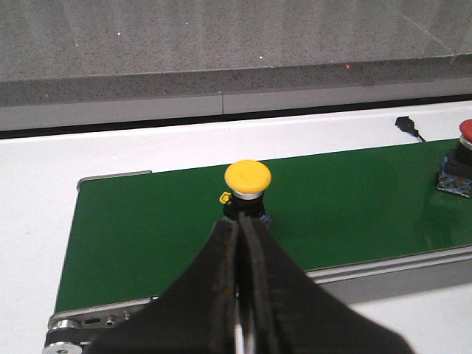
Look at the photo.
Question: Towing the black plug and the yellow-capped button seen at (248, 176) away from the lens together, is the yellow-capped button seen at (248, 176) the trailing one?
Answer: Yes

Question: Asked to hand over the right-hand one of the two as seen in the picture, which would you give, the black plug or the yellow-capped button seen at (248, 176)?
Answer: The black plug

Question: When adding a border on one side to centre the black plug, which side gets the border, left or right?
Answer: Right

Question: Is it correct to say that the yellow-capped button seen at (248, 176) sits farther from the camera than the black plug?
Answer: No

